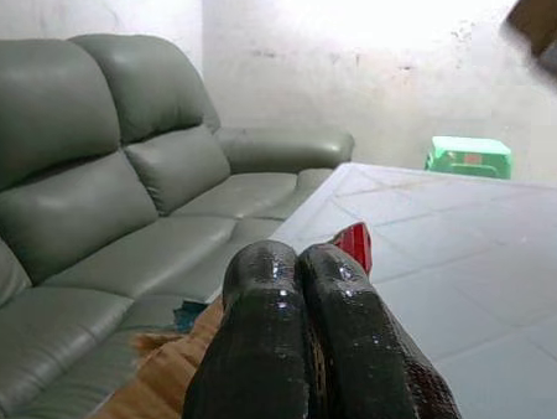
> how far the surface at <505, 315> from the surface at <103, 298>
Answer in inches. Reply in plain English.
The vector from the surface at <505, 315> to the surface at <103, 298> has a length of 31 inches.
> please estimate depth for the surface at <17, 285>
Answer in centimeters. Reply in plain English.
From the lens, the surface at <17, 285> is about 101 centimeters away.
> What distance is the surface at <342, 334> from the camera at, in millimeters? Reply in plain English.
The camera is separated from the surface at <342, 334> by 67 millimeters.
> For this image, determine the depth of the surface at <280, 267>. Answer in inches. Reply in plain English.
The distance from the camera to the surface at <280, 267> is 3 inches.
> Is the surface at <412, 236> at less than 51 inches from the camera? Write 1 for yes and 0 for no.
1
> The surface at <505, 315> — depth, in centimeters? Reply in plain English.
The range from the camera to the surface at <505, 315> is 40 centimeters.
